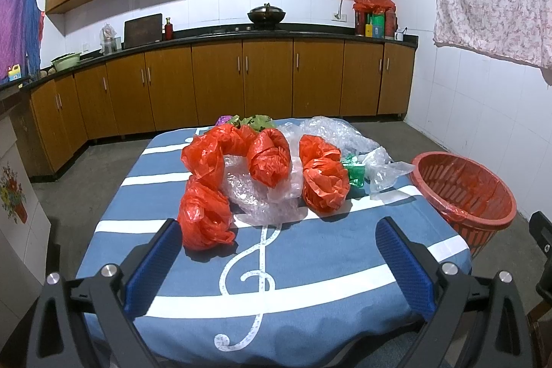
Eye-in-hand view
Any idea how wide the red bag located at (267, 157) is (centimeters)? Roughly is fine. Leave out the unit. 6
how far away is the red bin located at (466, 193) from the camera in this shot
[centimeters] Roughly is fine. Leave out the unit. 48
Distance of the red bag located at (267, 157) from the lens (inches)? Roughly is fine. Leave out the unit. 12
